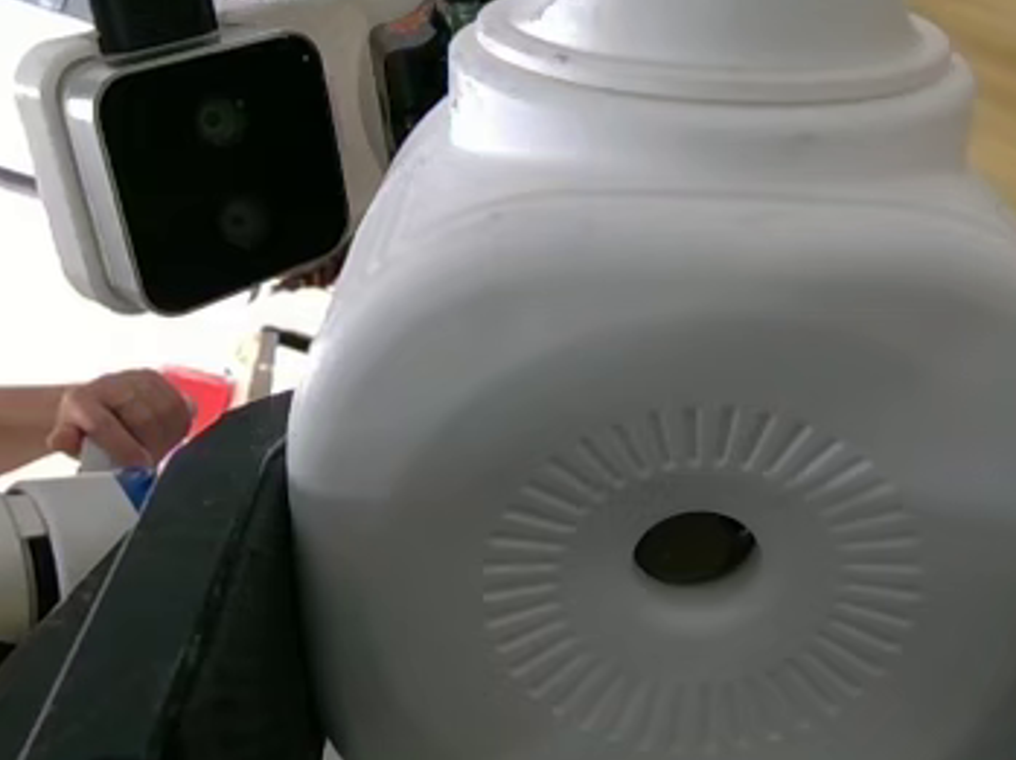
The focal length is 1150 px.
What's the minimum gripper opening that fits around the round vent? Don't use digits. Twenty-nine millimetres.
what is distance of the round vent to the camera
Don't use digits. Seventy-nine millimetres.
